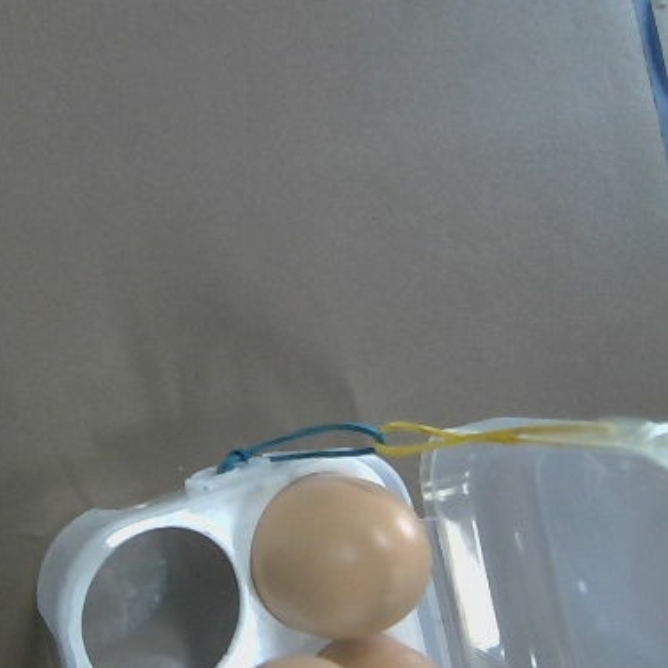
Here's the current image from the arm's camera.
What does the egg at (x=340, y=548) measure across, in cm?
=> 4.4 centimetres
What's the z-distance of the egg at (x=340, y=548) from the camera, in cm?
=> 20.3 centimetres
